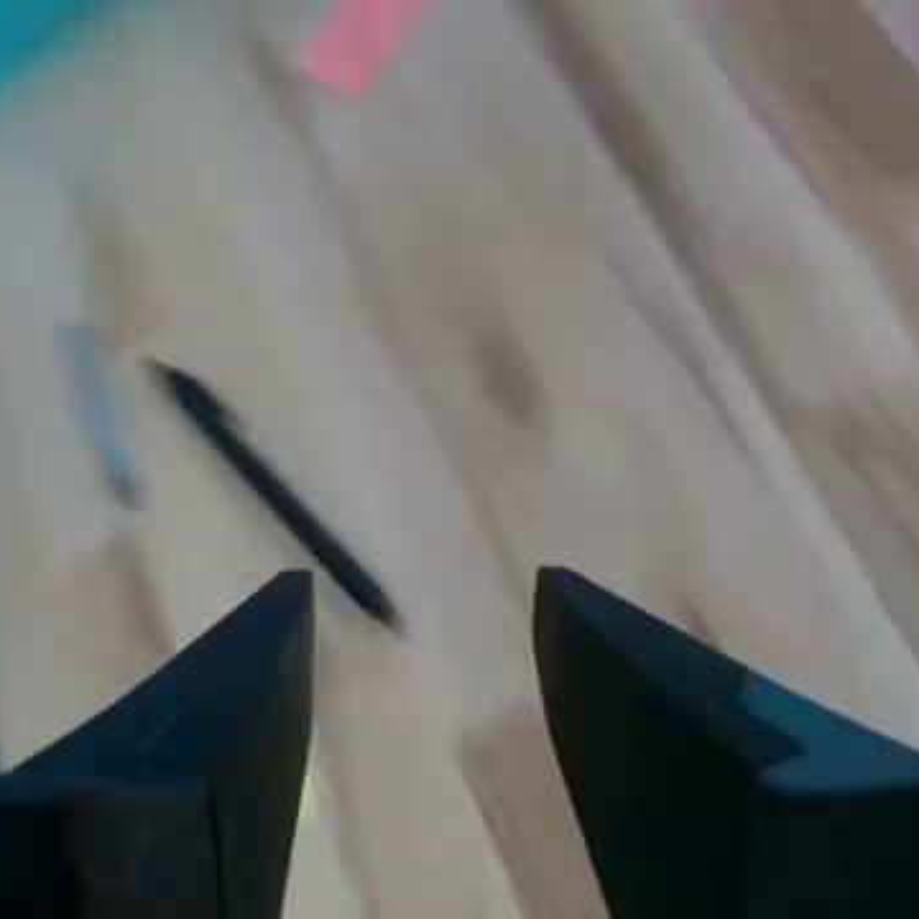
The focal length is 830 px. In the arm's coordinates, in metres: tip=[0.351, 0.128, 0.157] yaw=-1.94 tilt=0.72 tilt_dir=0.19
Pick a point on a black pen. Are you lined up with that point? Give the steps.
Black pen: at (213, 417)
Spot straight below the gripper: (614, 634)
Offset right in the picture ≈ -0.143 m
Offset up in the picture ≈ 0.083 m
Picture right, in the arm's axes = (cos(yaw), sin(yaw)) = (cos(-1.94), sin(-1.94)) = (-0.361, -0.933)
Picture up, in the arm's axes = (-sin(yaw), cos(yaw)) = (0.933, -0.361)
Move = offset right × picture right + offset up × picture up = -0.143 × (-0.361, -0.933) + 0.083 × (0.933, -0.361) = (0.129, 0.103) m
Target = tip + move = (0.351, 0.128) + (0.129, 0.103) = (0.480, 0.231) m
Distance to move = √(0.129² + 0.103²) = 0.165 m
Lined up (within 0.02 m)? 0.165 ≥ 0.02, so no
